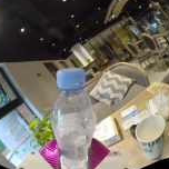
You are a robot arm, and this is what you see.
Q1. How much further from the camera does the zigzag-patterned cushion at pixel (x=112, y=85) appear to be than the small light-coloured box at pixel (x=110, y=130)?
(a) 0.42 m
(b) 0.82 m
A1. (b) 0.82 m

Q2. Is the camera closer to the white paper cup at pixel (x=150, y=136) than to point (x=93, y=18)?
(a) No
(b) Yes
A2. (b) Yes

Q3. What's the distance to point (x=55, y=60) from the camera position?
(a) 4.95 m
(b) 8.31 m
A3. (a) 4.95 m

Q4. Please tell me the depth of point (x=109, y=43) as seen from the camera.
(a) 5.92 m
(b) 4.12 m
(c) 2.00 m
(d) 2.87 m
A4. (a) 5.92 m

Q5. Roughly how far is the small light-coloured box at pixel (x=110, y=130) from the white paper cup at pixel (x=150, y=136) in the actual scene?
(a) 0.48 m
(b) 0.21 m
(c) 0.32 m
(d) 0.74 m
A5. (b) 0.21 m

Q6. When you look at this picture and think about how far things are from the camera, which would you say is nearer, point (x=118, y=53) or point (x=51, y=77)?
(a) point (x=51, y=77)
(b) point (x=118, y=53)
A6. (a) point (x=51, y=77)

